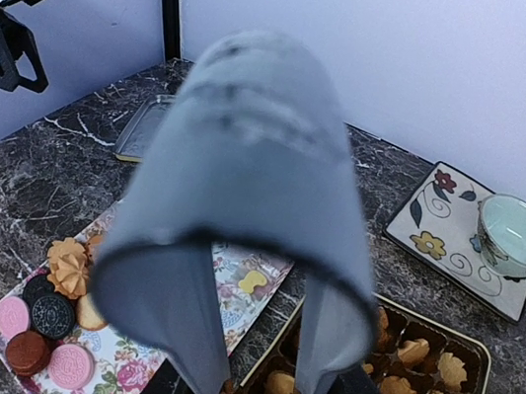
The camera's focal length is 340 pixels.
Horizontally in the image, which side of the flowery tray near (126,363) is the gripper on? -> right
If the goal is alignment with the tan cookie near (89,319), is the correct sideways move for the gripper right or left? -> left
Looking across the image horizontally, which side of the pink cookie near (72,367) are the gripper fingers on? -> right
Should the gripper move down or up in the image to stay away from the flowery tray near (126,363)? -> up
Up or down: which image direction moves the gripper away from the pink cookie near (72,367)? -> up
